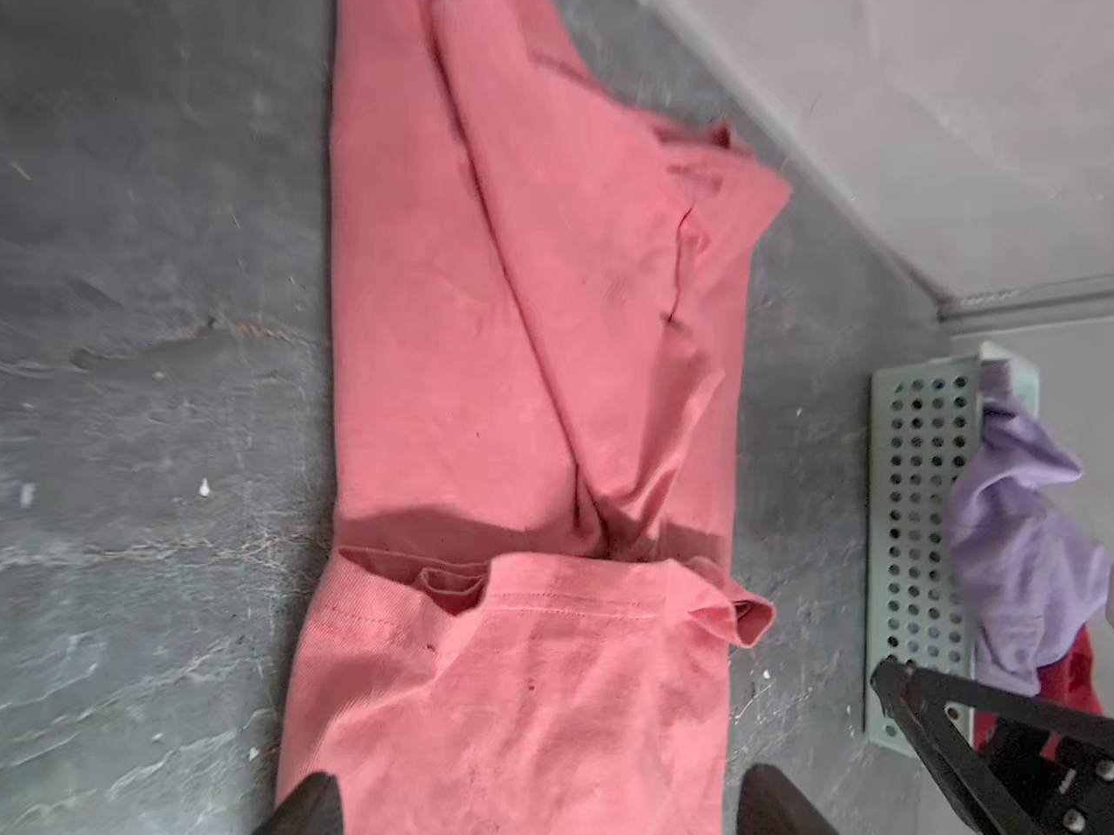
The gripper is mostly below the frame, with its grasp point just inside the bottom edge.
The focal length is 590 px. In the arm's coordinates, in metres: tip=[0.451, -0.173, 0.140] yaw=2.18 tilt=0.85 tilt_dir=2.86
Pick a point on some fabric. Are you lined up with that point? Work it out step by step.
Fabric: at (511, 688)
Where the gripper would land if lowered straight down: (273, 655)
Error right in the picture ≈ 0.089 m
Error up in the picture ≈ -0.026 m
Picture right, in the arm's axes = (cos(yaw), sin(yaw)) = (cos(2.18), sin(2.18)) = (-0.572, 0.820)
Picture up, in the arm's axes = (-sin(yaw), cos(yaw)) = (-0.820, -0.572)
Move = error right * picture right + error up * picture up = 0.089 * (-0.572, 0.820) + (-0.026) * (-0.820, -0.572) = (-0.030, 0.088) m
Goal = tip + move = (0.451, -0.173) + (-0.030, 0.088) = (0.421, -0.085) m
Length of the move = sqrt((-0.030)^2 + 0.088^2) = 0.093 m
Lined up (within 0.02 m)? 0.093 >= 0.02, so no
